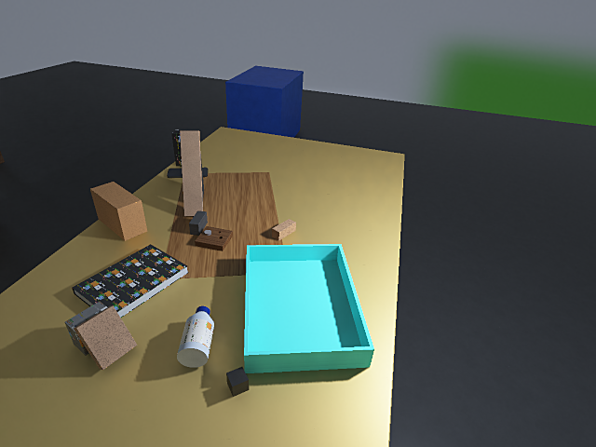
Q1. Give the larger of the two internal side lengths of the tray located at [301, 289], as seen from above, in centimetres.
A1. 32.2

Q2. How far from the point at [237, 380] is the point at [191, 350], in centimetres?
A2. 10.3

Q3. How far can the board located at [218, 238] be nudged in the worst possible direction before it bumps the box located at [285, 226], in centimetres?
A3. 11.3

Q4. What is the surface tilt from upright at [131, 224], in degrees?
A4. 0

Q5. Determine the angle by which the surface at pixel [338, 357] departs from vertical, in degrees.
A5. 0

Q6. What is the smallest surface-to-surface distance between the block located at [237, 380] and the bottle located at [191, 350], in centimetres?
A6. 5.1

